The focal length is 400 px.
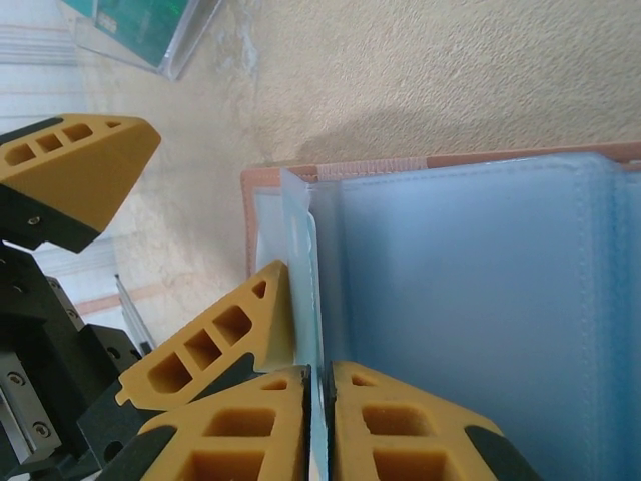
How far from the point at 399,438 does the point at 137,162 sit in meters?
0.175

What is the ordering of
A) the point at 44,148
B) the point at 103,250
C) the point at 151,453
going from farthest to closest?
the point at 103,250 → the point at 44,148 → the point at 151,453

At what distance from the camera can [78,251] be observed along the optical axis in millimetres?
200

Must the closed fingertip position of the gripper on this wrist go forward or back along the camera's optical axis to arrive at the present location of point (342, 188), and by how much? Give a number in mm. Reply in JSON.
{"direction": "forward", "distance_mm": 18}

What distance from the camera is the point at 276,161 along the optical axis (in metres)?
0.148

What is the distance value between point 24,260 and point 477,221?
181 millimetres

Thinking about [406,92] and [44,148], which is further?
[44,148]

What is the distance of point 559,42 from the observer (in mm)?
64

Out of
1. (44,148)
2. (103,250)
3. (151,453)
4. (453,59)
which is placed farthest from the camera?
(103,250)

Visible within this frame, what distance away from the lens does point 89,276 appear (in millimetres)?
702

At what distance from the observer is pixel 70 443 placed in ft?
0.419

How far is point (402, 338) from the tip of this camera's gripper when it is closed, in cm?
2.4

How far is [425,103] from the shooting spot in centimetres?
8.8

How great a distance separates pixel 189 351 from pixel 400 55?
0.329 ft

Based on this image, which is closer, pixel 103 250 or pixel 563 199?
pixel 563 199

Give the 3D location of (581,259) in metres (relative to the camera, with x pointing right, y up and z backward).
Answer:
(0.043, -0.003, -0.064)

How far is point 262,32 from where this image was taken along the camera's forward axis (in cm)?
13.7

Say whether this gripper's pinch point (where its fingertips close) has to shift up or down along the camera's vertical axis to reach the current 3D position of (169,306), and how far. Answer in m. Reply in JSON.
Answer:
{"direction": "down", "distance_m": 0.030}

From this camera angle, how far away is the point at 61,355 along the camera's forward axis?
14.2 centimetres

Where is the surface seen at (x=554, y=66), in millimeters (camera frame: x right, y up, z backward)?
(39, 29, -65)

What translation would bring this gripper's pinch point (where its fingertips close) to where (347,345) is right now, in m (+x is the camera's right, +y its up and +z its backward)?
(0.008, 0.002, -0.025)

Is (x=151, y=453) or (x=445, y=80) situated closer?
(x=151, y=453)

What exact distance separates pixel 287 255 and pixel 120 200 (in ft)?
0.358

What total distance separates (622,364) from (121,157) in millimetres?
191

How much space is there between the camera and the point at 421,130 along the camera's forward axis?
91 millimetres

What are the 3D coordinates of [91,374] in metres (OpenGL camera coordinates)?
(-0.085, -0.051, -0.146)
